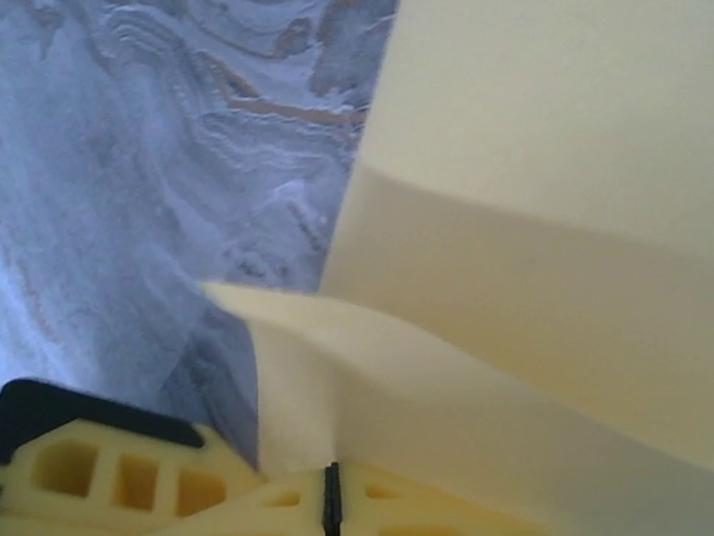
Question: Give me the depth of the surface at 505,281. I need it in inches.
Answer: From the viewpoint of this photo, the surface at 505,281 is 3.3 inches away.

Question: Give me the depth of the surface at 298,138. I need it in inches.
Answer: From the viewpoint of this photo, the surface at 298,138 is 4.3 inches away.

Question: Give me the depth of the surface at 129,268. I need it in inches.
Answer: From the viewpoint of this photo, the surface at 129,268 is 5.9 inches away.

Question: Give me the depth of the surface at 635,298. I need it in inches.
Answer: From the viewpoint of this photo, the surface at 635,298 is 3.0 inches away.

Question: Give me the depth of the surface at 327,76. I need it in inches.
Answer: From the viewpoint of this photo, the surface at 327,76 is 4.1 inches away.

